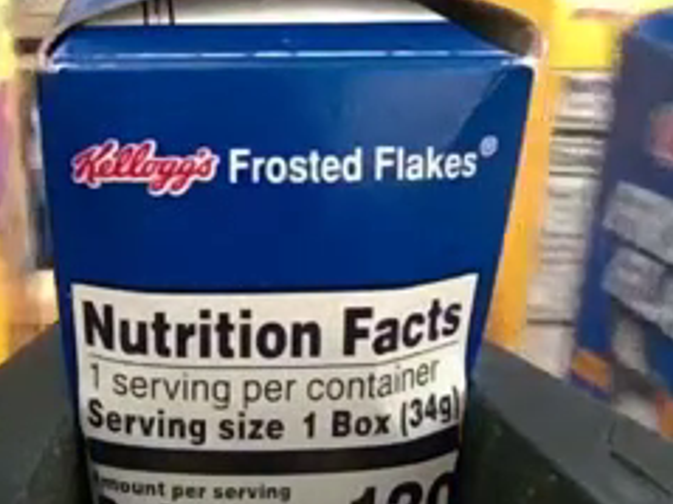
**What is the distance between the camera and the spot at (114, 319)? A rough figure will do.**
I'd say 3 in.

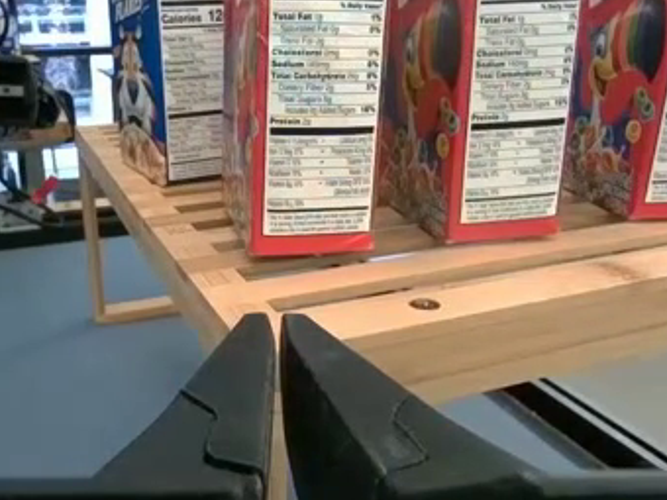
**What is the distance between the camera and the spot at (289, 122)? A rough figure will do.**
I'd say 8 in.

